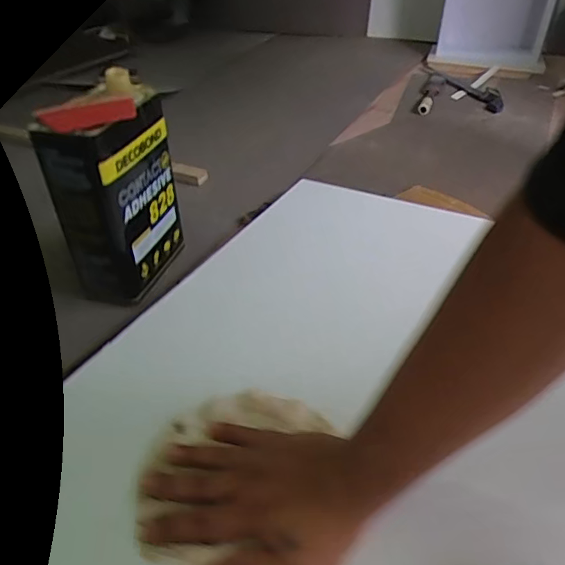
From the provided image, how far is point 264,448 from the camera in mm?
394

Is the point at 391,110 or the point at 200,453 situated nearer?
the point at 200,453

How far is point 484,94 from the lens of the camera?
121.2 centimetres

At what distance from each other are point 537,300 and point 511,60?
4.484ft

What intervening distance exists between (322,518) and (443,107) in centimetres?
107.8

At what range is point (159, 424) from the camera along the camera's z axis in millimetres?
555

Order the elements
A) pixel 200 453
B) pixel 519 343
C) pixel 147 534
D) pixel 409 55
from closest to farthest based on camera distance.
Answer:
pixel 519 343, pixel 147 534, pixel 200 453, pixel 409 55

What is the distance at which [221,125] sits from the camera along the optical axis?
4.642 feet

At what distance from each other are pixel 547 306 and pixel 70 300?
0.583 meters

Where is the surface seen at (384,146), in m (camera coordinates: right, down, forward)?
(0.225, -0.298, 1.042)

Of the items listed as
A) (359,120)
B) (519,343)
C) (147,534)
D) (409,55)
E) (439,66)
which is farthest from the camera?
(409,55)

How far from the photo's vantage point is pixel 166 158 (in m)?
0.659

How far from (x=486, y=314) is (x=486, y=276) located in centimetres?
2.3

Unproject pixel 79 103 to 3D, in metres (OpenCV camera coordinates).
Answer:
(-0.246, -0.218, 0.576)

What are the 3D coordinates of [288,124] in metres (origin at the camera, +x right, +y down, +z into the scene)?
(0.017, -0.452, 1.360)

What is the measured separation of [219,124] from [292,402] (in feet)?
3.746

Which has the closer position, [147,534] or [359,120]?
[147,534]

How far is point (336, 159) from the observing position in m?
1.020

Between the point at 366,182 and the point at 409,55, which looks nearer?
the point at 366,182

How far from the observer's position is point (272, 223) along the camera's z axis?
73.7 cm

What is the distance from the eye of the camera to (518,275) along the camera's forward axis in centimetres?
27.1

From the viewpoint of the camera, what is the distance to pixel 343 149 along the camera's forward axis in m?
1.035

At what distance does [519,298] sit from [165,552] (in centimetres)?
30.3
